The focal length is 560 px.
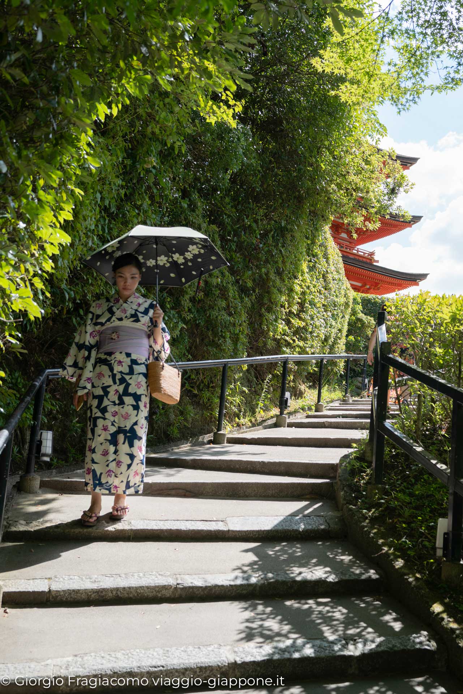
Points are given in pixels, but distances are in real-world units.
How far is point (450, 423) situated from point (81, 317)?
3.09 meters

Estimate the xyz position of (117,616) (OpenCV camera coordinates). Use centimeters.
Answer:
(-52, 122, 253)

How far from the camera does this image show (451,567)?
105 inches

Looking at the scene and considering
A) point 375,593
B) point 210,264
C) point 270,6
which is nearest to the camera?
point 270,6

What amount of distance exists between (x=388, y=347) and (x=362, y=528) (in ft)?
3.97

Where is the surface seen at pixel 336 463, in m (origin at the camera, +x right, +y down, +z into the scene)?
(0.84, 0.94, 4.49)

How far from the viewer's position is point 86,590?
2635 mm

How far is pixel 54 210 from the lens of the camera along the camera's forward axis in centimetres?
228

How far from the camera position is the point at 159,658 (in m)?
2.19

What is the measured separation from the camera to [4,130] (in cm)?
167

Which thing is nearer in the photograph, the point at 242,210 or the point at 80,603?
the point at 80,603

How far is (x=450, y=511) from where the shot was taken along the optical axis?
2.67 metres

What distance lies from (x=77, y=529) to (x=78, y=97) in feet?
7.81

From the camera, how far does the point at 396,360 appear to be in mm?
3529

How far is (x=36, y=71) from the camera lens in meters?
1.81

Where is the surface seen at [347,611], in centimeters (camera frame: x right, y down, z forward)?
(56, 128, 271)

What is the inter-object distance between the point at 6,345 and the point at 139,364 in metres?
0.79

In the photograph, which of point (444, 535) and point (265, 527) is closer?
point (444, 535)

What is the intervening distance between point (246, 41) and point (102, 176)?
230 centimetres

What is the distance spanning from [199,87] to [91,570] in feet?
9.35

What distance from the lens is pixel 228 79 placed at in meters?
2.67

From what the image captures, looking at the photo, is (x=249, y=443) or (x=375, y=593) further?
(x=249, y=443)

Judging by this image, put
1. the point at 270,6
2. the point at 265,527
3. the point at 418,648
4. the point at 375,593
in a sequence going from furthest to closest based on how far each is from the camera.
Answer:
the point at 265,527
the point at 375,593
the point at 418,648
the point at 270,6
